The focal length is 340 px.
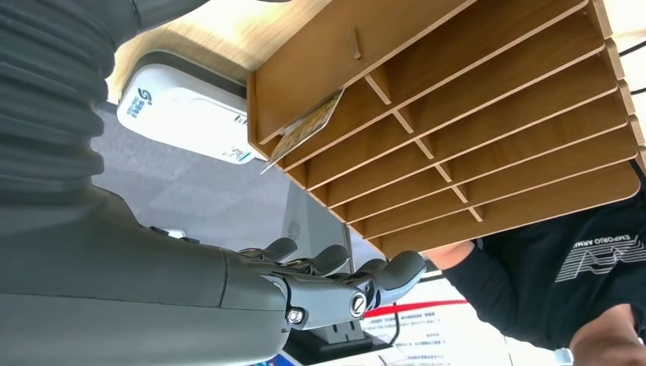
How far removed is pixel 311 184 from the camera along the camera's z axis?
27.2 centimetres

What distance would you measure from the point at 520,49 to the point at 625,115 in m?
0.073

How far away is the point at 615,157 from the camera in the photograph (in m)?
0.209

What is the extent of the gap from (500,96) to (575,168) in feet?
0.278

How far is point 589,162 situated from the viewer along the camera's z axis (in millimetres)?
217

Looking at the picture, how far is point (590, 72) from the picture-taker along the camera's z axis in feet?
0.602

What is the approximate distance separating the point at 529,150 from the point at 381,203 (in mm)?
115

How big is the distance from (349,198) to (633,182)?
0.634 ft

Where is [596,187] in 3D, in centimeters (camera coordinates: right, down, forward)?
(19.1, 0.4, 23.6)

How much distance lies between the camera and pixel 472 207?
259 mm

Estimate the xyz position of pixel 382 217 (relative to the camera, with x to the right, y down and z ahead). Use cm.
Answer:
(5.3, 3.2, 31.1)

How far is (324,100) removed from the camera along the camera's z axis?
20.9 cm

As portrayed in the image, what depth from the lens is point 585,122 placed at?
20.2 centimetres

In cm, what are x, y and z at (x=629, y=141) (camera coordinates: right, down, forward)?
(18.7, -2.5, 20.6)

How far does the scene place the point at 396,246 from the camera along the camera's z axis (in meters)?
0.324

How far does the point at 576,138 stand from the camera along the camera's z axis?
0.202 metres
